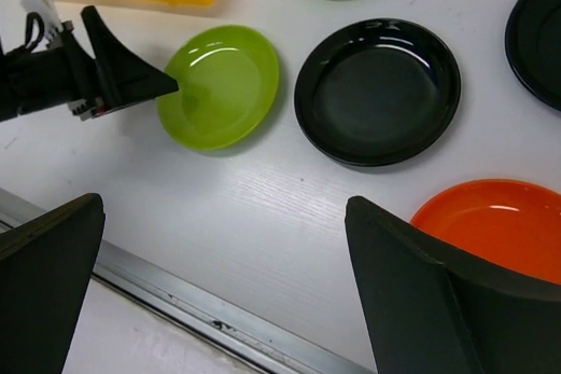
Suppose the black plate at column 378, row 87 gets nudged to the left in the picture; would it end up more centred?
[1] no [2] yes
Answer: 2
To get the orange plate at column 515, row 223 out of the picture by the shortest sideways route, do I slide it left or right?
[1] left [2] right
Answer: 2
